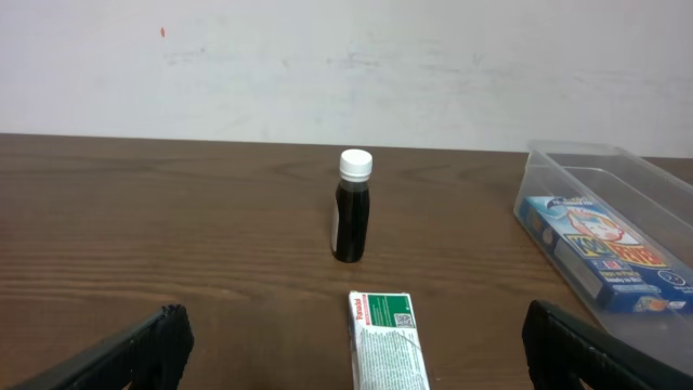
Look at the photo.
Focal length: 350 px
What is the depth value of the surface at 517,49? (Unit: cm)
56.1 cm, roughly.
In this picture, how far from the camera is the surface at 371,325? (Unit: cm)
Depth: 26.7 cm.
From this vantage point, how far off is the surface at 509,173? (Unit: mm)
About 582 mm.
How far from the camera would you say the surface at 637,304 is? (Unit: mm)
The depth is 284 mm.
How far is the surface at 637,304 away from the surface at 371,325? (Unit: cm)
About 21.8 cm, straight-line.
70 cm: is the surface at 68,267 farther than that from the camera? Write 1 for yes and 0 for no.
0
